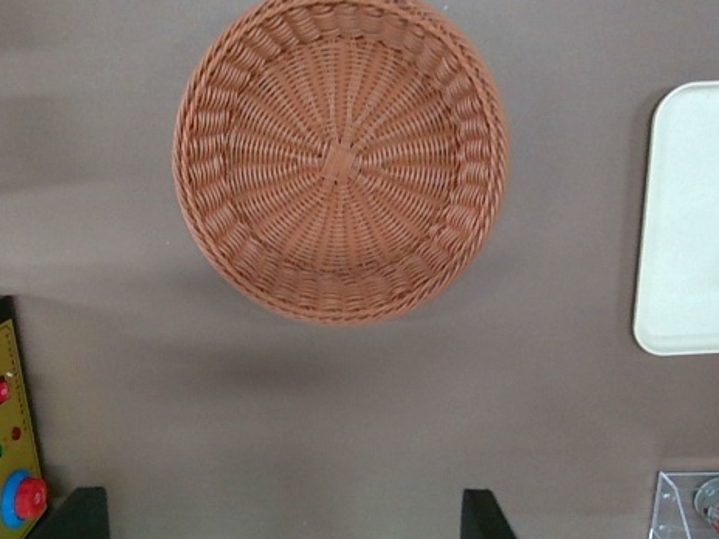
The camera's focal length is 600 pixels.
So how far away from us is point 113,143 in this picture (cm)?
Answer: 57.8 centimeters
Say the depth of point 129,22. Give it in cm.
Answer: 55.2 centimeters
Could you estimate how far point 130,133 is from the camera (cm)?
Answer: 57.6 centimeters
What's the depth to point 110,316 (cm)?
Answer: 62.0 centimeters
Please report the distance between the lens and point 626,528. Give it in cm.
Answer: 68.8 centimeters
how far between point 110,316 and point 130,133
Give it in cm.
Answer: 19.0 centimeters
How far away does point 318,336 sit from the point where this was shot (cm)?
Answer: 62.7 centimeters
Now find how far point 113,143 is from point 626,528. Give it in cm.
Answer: 70.0 centimeters
